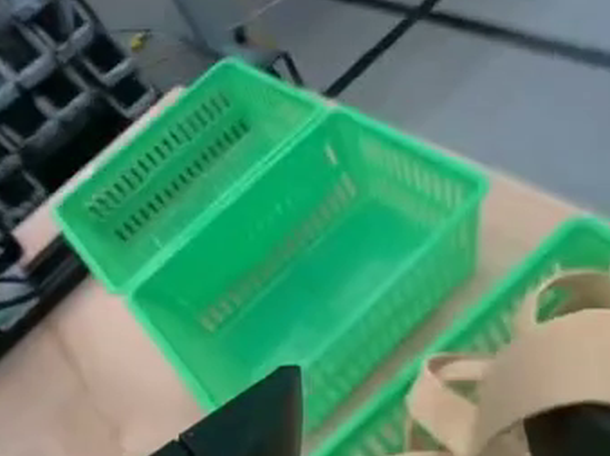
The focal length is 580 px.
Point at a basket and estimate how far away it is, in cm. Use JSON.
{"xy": [334, 253], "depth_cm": 33.6}
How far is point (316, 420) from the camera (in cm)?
26.9
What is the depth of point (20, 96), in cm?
196.8
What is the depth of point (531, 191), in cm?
31.0
